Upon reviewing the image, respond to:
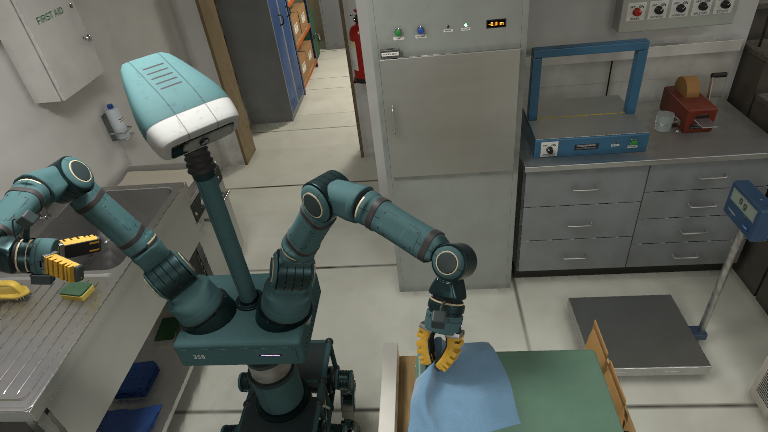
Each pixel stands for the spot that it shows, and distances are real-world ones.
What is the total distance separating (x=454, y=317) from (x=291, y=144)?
384.9cm

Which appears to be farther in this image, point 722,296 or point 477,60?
point 722,296

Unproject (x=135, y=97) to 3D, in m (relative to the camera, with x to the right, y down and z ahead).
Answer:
(-0.552, -0.263, 1.108)

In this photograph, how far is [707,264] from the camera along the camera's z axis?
2.761 m

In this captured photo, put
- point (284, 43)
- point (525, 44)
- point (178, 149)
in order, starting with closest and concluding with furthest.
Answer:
point (178, 149) → point (525, 44) → point (284, 43)

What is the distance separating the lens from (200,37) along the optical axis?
3.689 meters

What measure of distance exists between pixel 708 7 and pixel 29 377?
10.274 feet

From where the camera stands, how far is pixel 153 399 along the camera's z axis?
223.0 centimetres

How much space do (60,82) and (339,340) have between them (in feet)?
5.889

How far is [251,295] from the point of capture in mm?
1511

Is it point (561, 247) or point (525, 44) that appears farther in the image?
point (561, 247)

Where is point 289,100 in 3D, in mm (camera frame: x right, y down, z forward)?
(-911, -1114, 4813)

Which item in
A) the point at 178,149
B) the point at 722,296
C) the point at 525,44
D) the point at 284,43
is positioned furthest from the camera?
the point at 284,43

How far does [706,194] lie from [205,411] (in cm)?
262.7

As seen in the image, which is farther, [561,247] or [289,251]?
[561,247]

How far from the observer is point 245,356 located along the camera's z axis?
1.442 metres

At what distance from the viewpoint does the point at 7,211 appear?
3.345ft

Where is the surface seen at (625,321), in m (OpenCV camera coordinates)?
(1.192, 0.521, 2.463)

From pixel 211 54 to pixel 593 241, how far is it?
9.751 feet

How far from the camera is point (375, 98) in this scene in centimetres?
284.3

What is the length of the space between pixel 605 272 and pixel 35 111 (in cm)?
300.8

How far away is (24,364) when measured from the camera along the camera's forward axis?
155.0 centimetres

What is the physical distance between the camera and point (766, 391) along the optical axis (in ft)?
6.765
